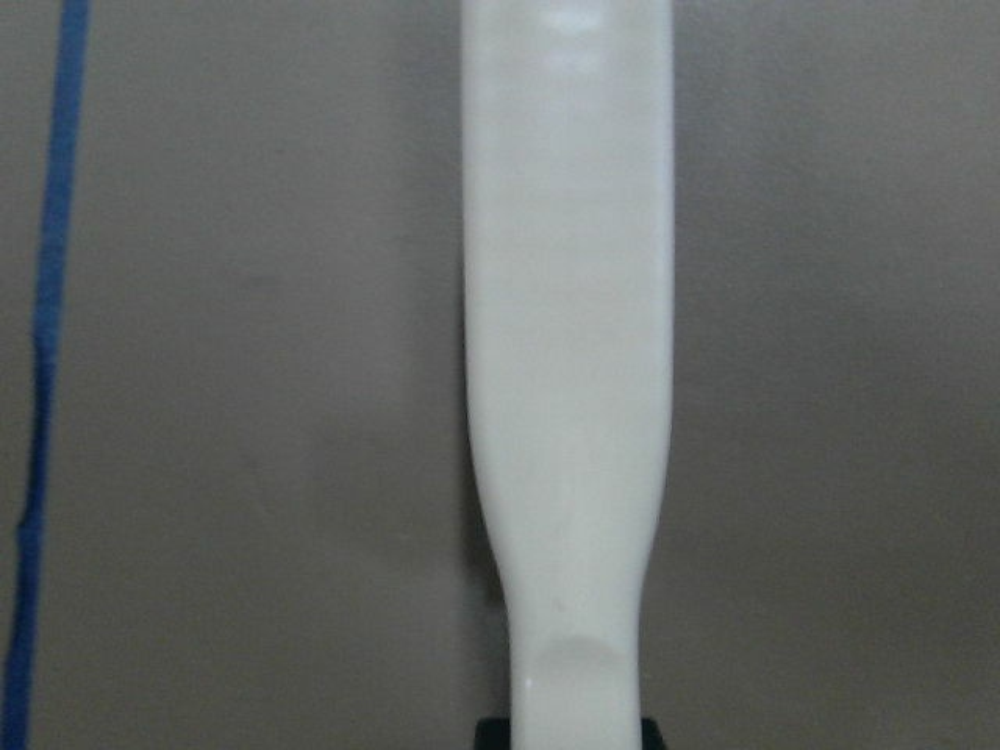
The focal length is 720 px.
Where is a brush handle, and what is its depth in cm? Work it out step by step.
Pixel: (567, 100)
Opposite edges: (468, 375), (670, 373)
Span in pixels = sqrt((670 - 468)^2 + (375 - 373)^2) = 202 px
Real span ≈ 4.3 cm
Depth = focal length * real span / span in pixels = 720 * 4.3 / 202 = 15.3 cm
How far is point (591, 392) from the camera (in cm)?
14.7
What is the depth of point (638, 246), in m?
0.149
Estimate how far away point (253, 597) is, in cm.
22.9
